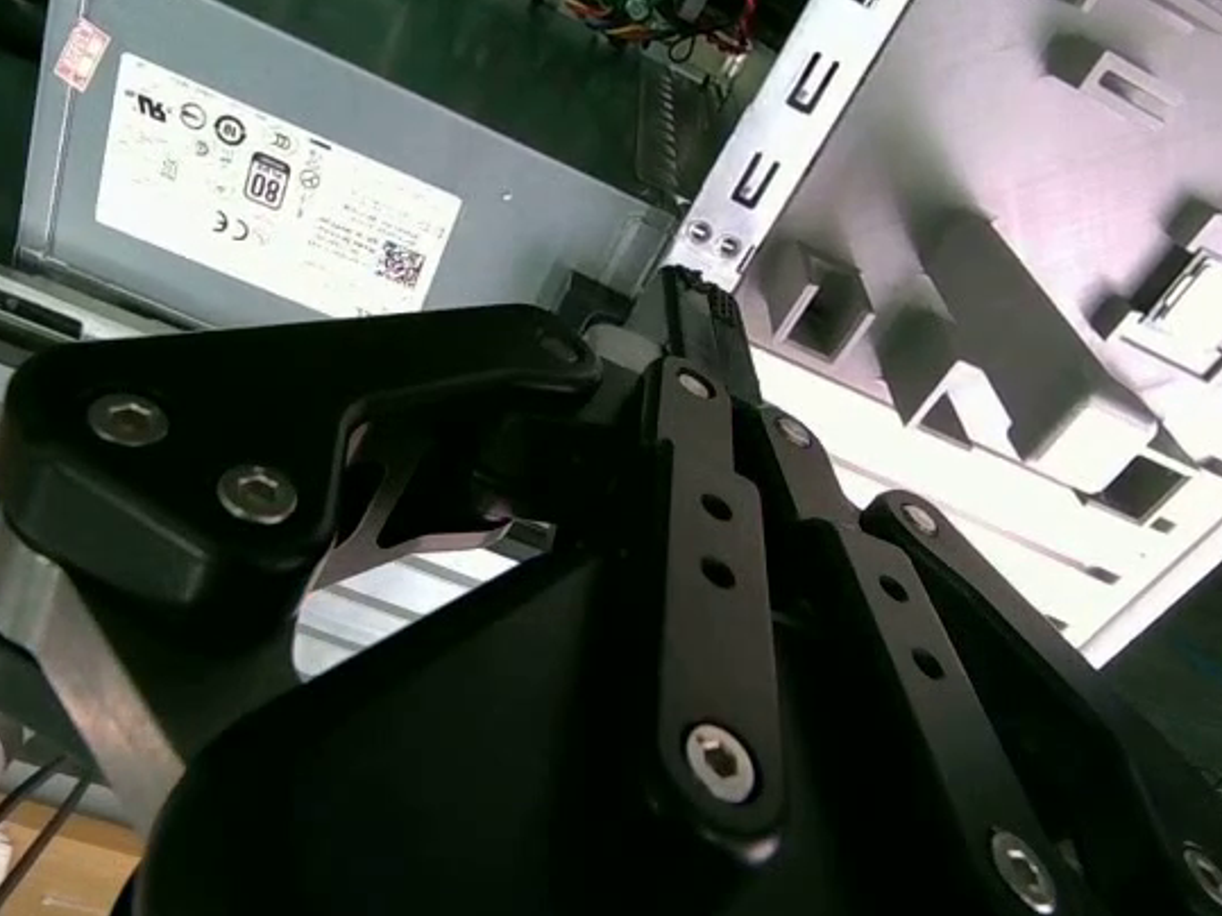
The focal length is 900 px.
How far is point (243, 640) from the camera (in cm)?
7.4
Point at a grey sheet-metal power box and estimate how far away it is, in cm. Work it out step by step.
Pixel: (300, 119)
Endpoints: (44, 82), (687, 168)
Apparent size = sqrt((687 - 44)**2 + (168 - 82)**2) = 649 px
True size ~ 14.8 cm
Distance = focal length * true size / apparent size = 900 * 14.8 / 649 = 20.5 cm
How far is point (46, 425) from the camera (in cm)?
7.1
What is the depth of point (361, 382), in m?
0.093
